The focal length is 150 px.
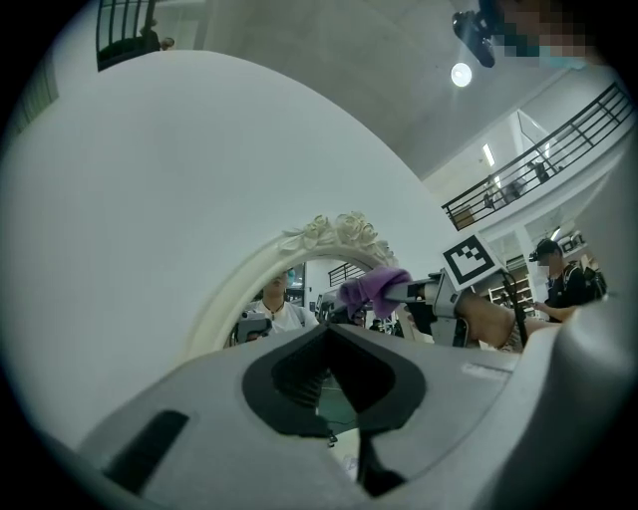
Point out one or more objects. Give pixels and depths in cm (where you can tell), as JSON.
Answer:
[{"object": "purple cloth", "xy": [375, 290], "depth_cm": 27.4}, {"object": "vanity mirror", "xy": [239, 290]}]

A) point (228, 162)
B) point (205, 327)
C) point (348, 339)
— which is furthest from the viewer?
point (228, 162)

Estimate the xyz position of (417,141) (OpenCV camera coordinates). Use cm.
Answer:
(268.0, -319.1, 330.8)

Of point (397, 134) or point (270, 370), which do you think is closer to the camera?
point (270, 370)

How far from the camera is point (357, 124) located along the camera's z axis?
921 millimetres

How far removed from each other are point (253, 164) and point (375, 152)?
0.749m

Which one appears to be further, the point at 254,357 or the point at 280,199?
the point at 280,199

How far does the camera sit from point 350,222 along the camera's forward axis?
29.6cm

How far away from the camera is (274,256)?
0.218 meters

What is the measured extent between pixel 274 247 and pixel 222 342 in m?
0.148

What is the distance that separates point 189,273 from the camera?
0.533ft

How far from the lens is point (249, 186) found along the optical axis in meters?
0.257

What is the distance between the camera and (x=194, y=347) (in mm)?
128

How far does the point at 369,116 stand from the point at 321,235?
4.650 meters

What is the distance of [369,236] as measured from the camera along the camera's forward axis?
314 millimetres

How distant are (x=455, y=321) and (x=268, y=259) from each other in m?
0.273

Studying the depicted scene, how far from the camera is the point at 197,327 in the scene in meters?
0.139

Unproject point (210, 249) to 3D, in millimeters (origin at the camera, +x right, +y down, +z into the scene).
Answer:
(-161, -6, 187)
